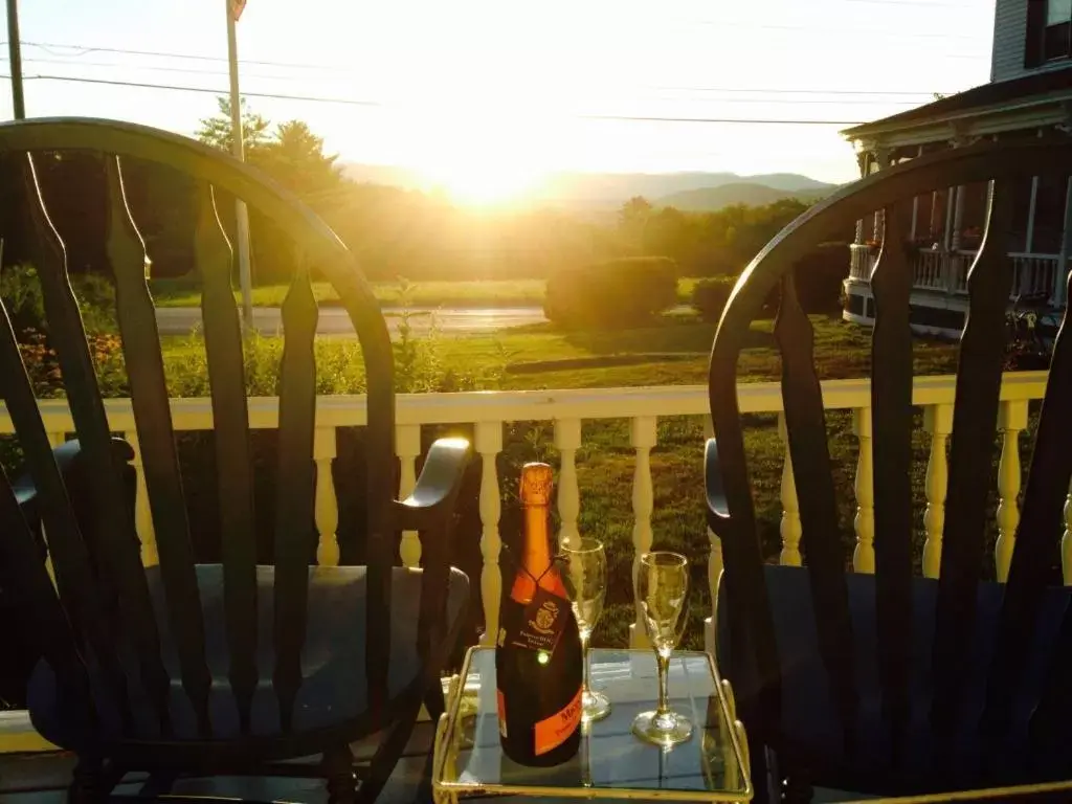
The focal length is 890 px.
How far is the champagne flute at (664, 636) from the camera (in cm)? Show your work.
Edges: (663, 551), (662, 748)
Real size: about 28.2 cm
Apparent size = sqrt((663 - 662)^2 + (748 - 551)^2) = 197 px
Distance from the camera = focal length * real size / apparent size = 890 * 28.2 / 197 = 127.4 cm
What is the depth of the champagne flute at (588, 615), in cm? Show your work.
Edges: (579, 537), (605, 717)
Real size: about 26.4 cm
Apparent size = sqrt((605 - 579)^2 + (717 - 537)^2) = 182 px
Distance from the camera = focal length * real size / apparent size = 890 * 26.4 / 182 = 129.1 cm
